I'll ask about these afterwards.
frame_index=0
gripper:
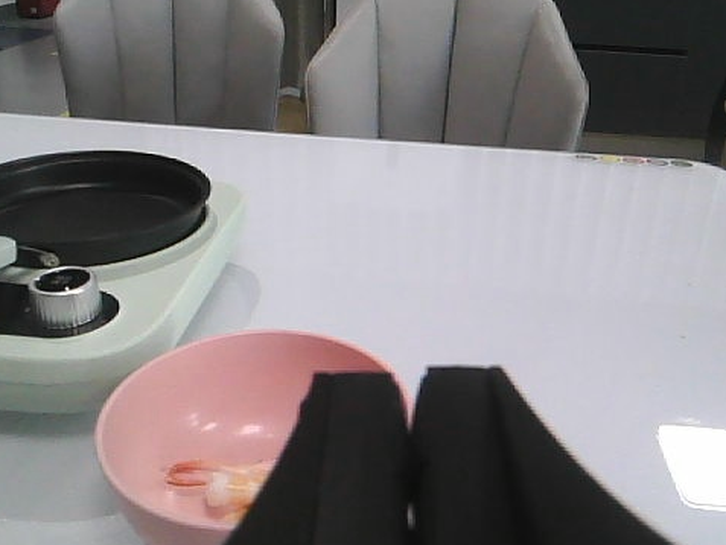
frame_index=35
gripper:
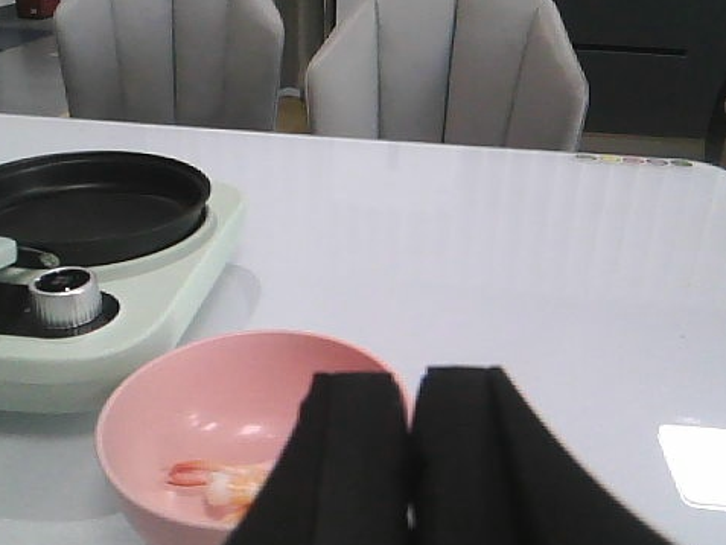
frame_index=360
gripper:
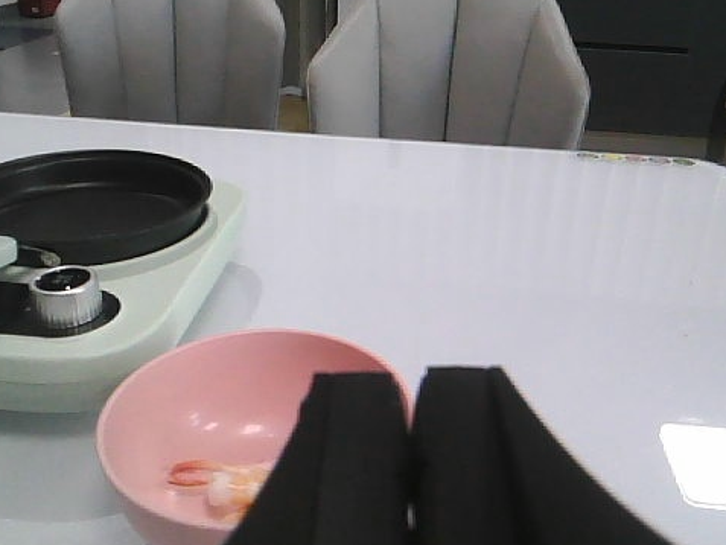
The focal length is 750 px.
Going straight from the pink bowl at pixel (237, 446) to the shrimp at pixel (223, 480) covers 3.2 centimetres.
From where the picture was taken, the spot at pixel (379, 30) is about 129.1 centimetres away.
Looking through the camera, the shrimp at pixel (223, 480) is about 34.6 centimetres away.
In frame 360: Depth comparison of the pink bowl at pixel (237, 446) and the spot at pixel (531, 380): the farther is the spot at pixel (531, 380).
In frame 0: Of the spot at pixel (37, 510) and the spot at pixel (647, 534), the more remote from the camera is the spot at pixel (37, 510).
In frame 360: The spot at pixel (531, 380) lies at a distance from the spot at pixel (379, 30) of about 96.3 centimetres.
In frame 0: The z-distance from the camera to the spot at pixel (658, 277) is 60.2 centimetres.
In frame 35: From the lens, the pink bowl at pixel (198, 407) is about 37.4 centimetres away.
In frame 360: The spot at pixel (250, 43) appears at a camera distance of 166.7 centimetres.
